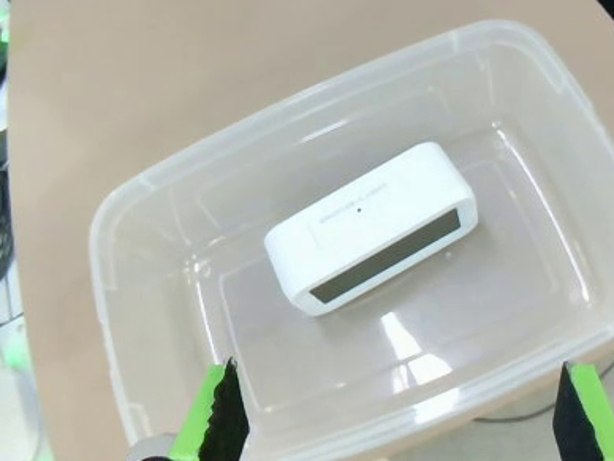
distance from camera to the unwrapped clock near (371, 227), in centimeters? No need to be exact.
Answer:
About 35 cm
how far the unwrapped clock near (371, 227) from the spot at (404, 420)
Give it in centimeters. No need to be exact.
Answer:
About 12 cm
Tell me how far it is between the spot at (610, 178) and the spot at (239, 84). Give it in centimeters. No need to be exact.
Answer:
About 33 cm
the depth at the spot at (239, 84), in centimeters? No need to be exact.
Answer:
About 51 cm
